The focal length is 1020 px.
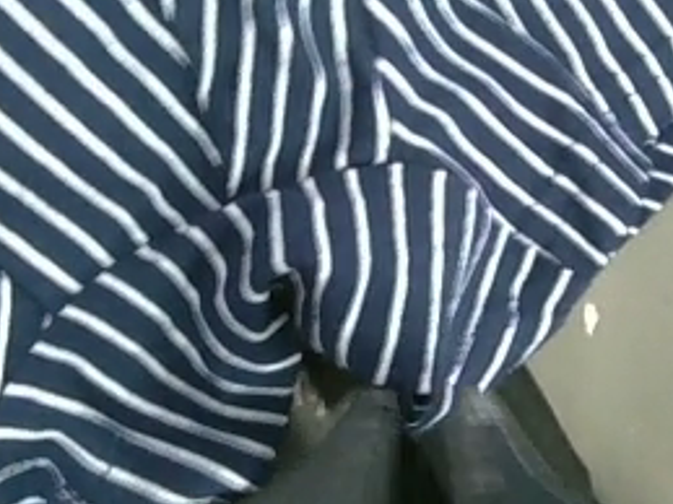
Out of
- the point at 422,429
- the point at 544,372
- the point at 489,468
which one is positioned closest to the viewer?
the point at 489,468

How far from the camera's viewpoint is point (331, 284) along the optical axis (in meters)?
0.15

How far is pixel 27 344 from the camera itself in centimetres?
15.2

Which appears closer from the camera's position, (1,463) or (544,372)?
(1,463)

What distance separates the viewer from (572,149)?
186mm

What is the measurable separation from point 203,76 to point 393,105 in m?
0.03

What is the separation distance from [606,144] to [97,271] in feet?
0.32

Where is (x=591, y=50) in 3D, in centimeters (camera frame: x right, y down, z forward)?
(4.8, -3.8, 18.9)

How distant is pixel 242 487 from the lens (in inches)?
6.20

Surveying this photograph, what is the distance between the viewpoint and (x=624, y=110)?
0.635ft

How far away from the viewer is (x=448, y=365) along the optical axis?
0.518 feet

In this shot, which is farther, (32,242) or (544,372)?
(544,372)

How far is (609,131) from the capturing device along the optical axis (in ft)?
0.63

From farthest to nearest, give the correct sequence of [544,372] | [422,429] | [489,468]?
[544,372], [422,429], [489,468]

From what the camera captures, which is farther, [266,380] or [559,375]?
[559,375]

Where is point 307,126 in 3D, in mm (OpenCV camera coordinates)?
(-4, -20, 164)

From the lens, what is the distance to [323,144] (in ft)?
0.54

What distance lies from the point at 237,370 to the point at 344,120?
44mm

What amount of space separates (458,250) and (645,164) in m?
0.06

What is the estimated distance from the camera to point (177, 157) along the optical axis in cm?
16.1

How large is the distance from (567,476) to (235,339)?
0.09m

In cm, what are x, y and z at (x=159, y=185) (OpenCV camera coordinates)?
(-2.7, -1.0, 16.0)

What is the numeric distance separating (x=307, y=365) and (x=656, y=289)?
0.293 feet
